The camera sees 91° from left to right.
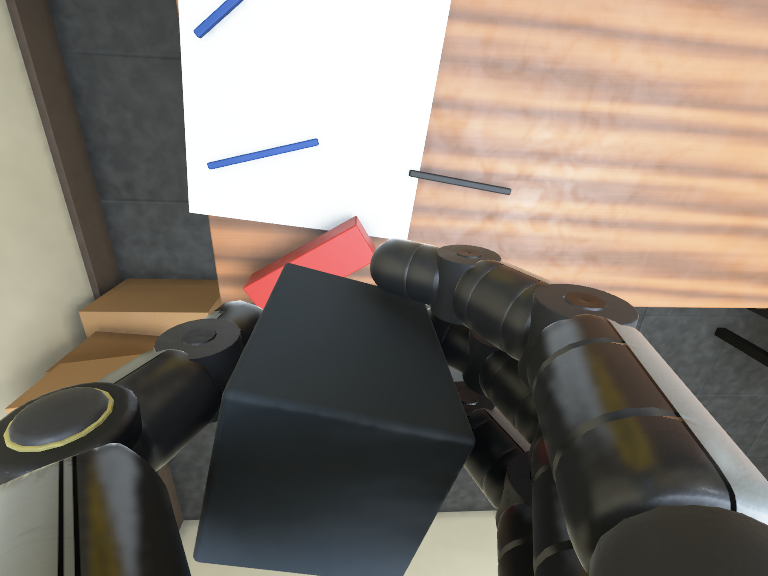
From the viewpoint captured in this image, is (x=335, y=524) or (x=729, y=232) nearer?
(x=335, y=524)

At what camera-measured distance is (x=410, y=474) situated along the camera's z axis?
93 millimetres

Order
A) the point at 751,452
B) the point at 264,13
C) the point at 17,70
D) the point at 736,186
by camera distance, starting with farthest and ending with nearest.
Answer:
the point at 751,452 > the point at 17,70 > the point at 736,186 > the point at 264,13

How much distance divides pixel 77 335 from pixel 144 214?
417mm

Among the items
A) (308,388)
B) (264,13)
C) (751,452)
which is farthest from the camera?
(751,452)

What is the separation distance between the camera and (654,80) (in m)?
0.433

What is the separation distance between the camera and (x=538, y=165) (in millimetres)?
463

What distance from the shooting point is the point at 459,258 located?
0.120 m

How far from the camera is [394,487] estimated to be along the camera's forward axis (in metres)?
0.094

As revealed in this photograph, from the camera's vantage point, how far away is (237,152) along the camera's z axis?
434mm

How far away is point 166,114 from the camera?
3.650ft

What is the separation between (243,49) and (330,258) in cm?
23.5

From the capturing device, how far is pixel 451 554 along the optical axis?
1723mm

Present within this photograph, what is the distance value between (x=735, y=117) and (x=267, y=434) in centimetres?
62.9

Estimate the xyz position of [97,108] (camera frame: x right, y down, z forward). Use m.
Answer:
(-0.832, -0.521, 1.095)

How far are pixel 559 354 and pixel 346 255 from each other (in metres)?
0.381

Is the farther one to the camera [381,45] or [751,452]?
[751,452]

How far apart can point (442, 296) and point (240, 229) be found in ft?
1.341

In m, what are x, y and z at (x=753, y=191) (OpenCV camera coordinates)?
(0.484, -0.126, 0.494)

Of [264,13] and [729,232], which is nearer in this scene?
[264,13]

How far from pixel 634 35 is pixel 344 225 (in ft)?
1.253

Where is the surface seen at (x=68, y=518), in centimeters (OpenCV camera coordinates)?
(-5.4, 3.9, 6.5)

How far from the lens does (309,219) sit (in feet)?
1.542
